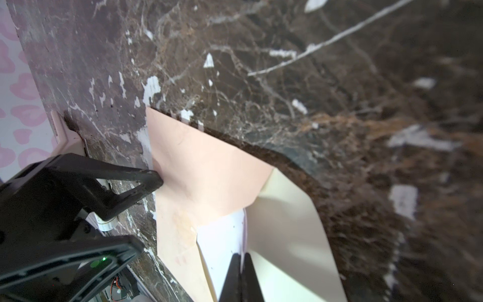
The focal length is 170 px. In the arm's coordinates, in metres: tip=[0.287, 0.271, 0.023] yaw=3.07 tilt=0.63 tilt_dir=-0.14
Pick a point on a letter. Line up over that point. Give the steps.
Letter: pixel (222, 235)
Where the gripper would land: (245, 239)
Error right in the image ≈ -0.019 m
Error up in the image ≈ -0.010 m (measured in the arm's xy plane; from this camera angle, the point appears above the landing spot)
Image right, in the arm's axes = (cos(yaw), sin(yaw)) = (cos(3.07), sin(3.07)) = (-0.997, 0.072)
Image up, in the arm's axes = (-sin(yaw), cos(yaw)) = (-0.072, -0.997)
Move = error right × image right + error up × image up = -0.019 × (-0.997, 0.072) + (-0.010) × (-0.072, -0.997) = (0.020, 0.009) m
Goal = tip + move = (0.287, 0.271) + (0.020, 0.009) = (0.307, 0.280) m
Length of the move = √(0.020² + 0.009²) = 0.022 m
Already lined up (within 0.02 m)? 0.022 ≥ 0.02, so no
